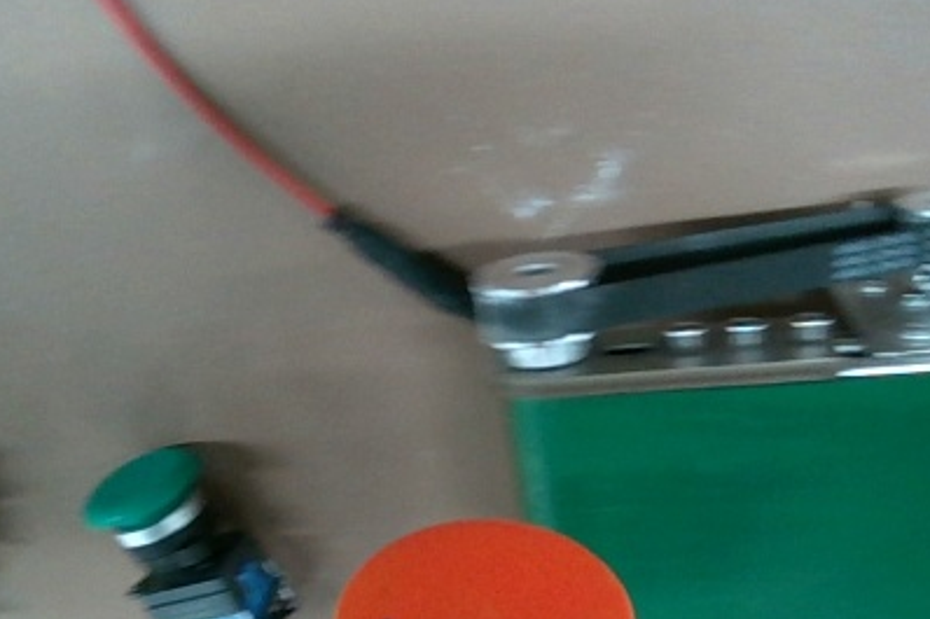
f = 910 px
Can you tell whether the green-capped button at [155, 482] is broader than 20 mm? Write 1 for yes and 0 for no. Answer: 1
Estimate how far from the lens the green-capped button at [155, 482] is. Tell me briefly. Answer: Around 294 mm.
